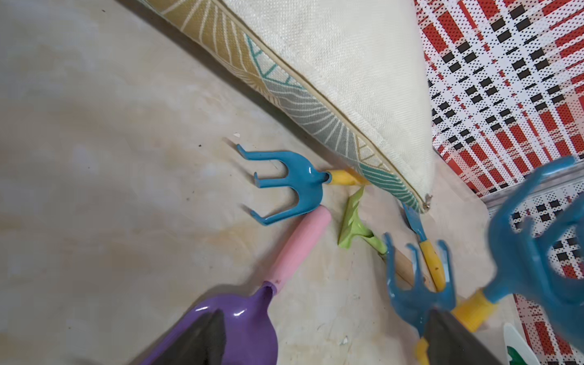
- From the camera's point of view, which is nearer: point (566,358) or the pink-handled rake at (242,335)?
- The pink-handled rake at (242,335).
- From the camera's point of view, which is nearer: point (377,116) or point (383,214)?
- Point (377,116).
- From the camera's point of view, which is nearer: point (158,65) or point (579,33)?
- Point (158,65).
- From the camera's point of view, which is nearer: point (14,106) or point (262,168)?
- Point (14,106).
- How much is the distance from point (14,106) to the pink-handled rake at (242,335) (inches)? A rough figure will do.
- About 8 inches.
- Find the distance between point (566,358) and point (262,168). (in inches) A rough figure will do.
- About 33 inches.
- Not the pixel distance, the real one: how far is point (579,33) from point (158,65) (inches)? A rough figure will do.
- About 29 inches.
- Using depth, how far is point (377,116) from point (383,214) (inches)? A rough figure will do.
- About 8 inches.
